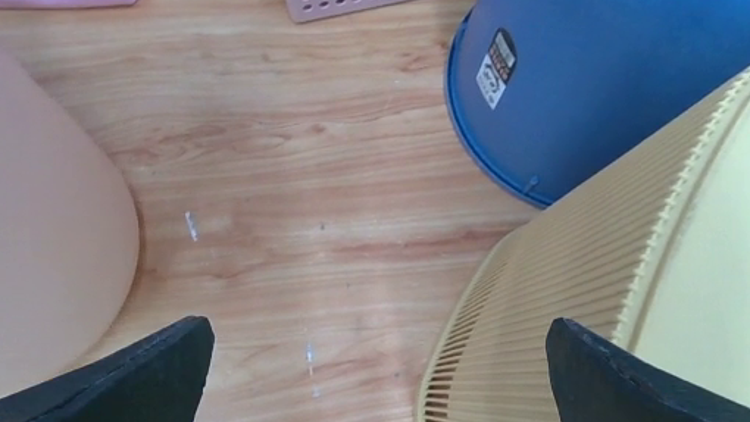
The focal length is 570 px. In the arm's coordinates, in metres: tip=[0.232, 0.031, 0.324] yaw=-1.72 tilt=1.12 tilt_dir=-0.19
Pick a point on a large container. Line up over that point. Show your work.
Large container: at (609, 19)
Where the gripper would land: (366, 384)
Gap right in the image ≈ 0.124 m
Gap up in the image ≈ 0.179 m
Image right, in the arm's axes = (cos(yaw), sin(yaw)) = (cos(-1.72), sin(-1.72)) = (-0.149, -0.989)
Image up, in the arm's axes = (-sin(yaw), cos(yaw)) = (0.989, -0.149)
Move = gap right × image right + gap up × image up = 0.124 × (-0.149, -0.989) + 0.179 × (0.989, -0.149) = (0.159, -0.149) m
Goal = tip + move = (0.232, 0.031) + (0.159, -0.149) = (0.391, -0.118) m
Distance to move = √(0.159² + (-0.149)²) = 0.218 m
Lined up before moving (within 0.02 m)? 0.218 ≥ 0.02, so no
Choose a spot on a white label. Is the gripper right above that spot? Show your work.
White label: at (491, 86)
Where the gripper would land: (366, 384)
Gap right in the image ≈ 0.089 m
Gap up in the image ≈ 0.213 m
Image right, in the arm's axes = (cos(yaw), sin(yaw)) = (cos(-1.72), sin(-1.72)) = (-0.149, -0.989)
Image up, in the arm's axes = (-sin(yaw), cos(yaw)) = (0.989, -0.149)
Move = gap right × image right + gap up × image up = 0.089 × (-0.149, -0.989) + 0.213 × (0.989, -0.149) = (0.197, -0.120) m
Goal = tip + move = (0.232, 0.031) + (0.197, -0.120) = (0.429, -0.089) m
Distance to move = √(0.197² + (-0.120)²) = 0.231 m
Lined up (within 0.02 m)? 0.231 ≥ 0.02, so no
